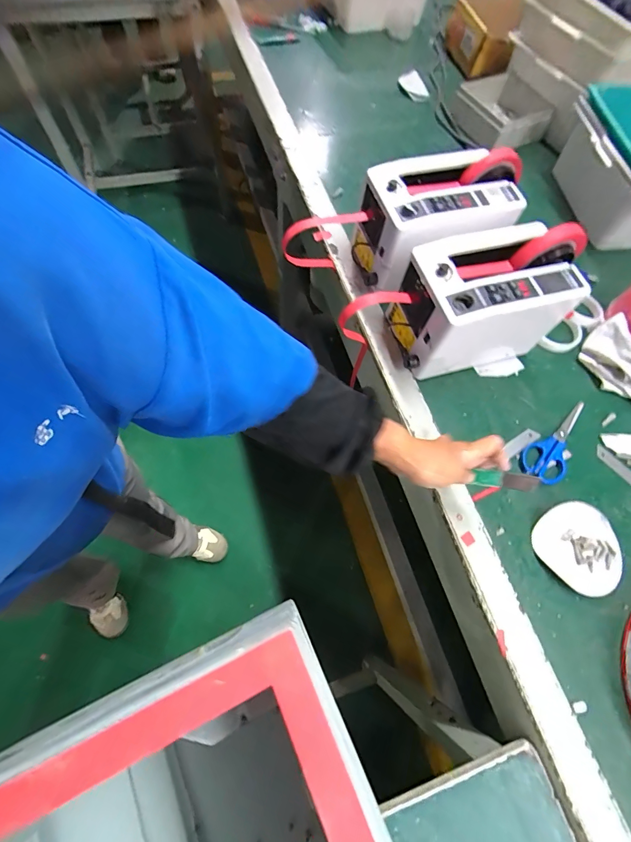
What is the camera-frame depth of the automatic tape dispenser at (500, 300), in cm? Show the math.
Edges: (387, 326), (586, 278)
Physical span across the view ≈ 30.7 cm
Span in pixels = √((586 - 387)² + (326 - 278)²) = 205 px
Focal length ≈ 370 px
Depth = focal length · physical span / span in pixels = 370 · 30.7 / 205 = 55.4 cm
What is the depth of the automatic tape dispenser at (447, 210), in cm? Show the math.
Edges: (360, 205), (526, 205)
Physical span across the view ≈ 26.8 cm
Span in pixels = 526 - 360 = 166 px
Depth = focal length · physical span / span in pixels = 370 · 26.8 / 166 = 59.7 cm
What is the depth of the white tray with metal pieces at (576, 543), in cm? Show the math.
Edges: (543, 514), (617, 587)
Physical span across the view ≈ 13.8 cm
Span in pixels = √((617 - 543)² + (587 - 514)²) = 104 px
Depth = focal length · physical span / span in pixels = 370 · 13.8 / 104 = 49.1 cm
